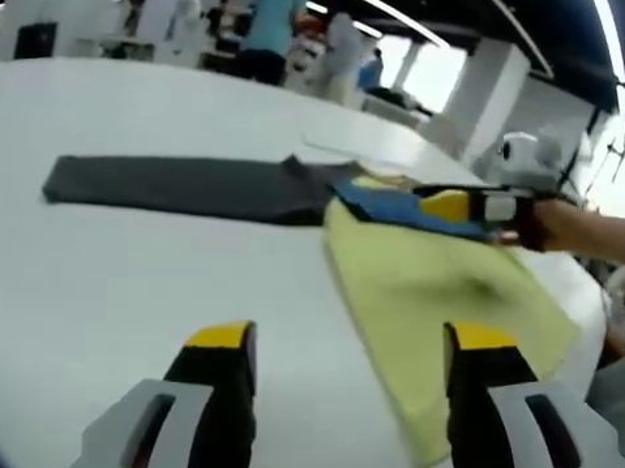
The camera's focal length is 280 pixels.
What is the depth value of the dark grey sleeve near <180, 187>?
around 257 mm
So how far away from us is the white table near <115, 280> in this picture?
around 150 mm
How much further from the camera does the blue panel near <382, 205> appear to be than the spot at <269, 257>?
around 132 mm
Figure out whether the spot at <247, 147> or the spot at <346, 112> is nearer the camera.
the spot at <247, 147>
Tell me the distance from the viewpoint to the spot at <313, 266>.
around 235 mm
